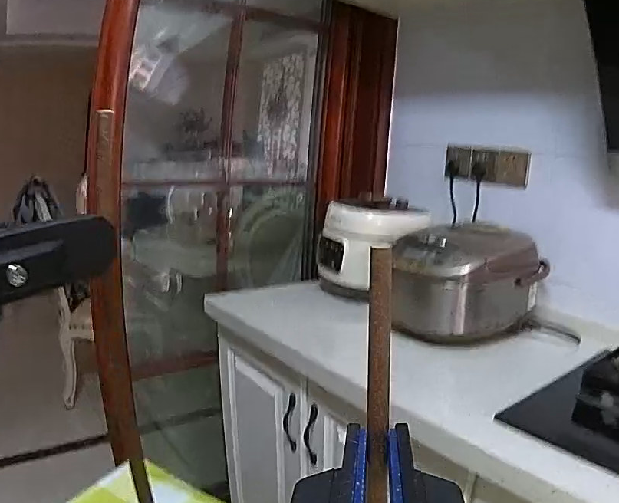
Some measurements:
How much distance lies between pixel (x=278, y=359) and pixel (x=352, y=475), point to point?
1: 0.85 m
2: 3.08 m
3: 0.44 m
4: 1.62 m
-> 1
Need depth of pixel (x=237, y=501) from the camera.
1: 1.21 m
2: 2.19 m
-> 1
Distance of pixel (x=242, y=18) from the lens?
1: 0.12 m
2: 0.26 m
3: 1.23 m
4: 0.56 m
-> 3
Estimate depth: pixel (x=404, y=192).
1: 6.31 m
2: 1.39 m
3: 13.42 m
4: 2.96 m
-> 2
Estimate, in the real 3D scene, the distance from pixel (x=237, y=501) to pixel (x=404, y=192).
1: 2.04 m
2: 1.03 m
-> 2
Can you tell how far pixel (x=278, y=359) is from the camera?
1: 1.99 m
2: 0.92 m
3: 4.29 m
-> 2
